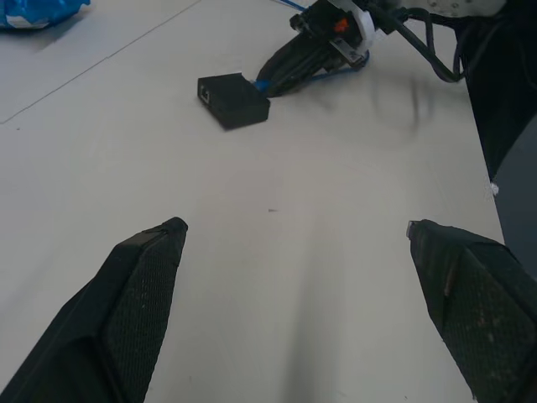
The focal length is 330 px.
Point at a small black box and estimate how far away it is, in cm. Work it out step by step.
Pixel: (230, 96)
Endpoints: (205, 105), (265, 97)
Size in the image = sqrt((265 - 205)^2 + (105 - 97)^2) = 61 px
Actual size ≈ 5.2 cm
Depth = focal length * actual size / size in the image = 330 * 5.2 / 61 = 28.1 cm
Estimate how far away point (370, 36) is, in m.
0.28
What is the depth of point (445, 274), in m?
0.08
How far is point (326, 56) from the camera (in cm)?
29.8
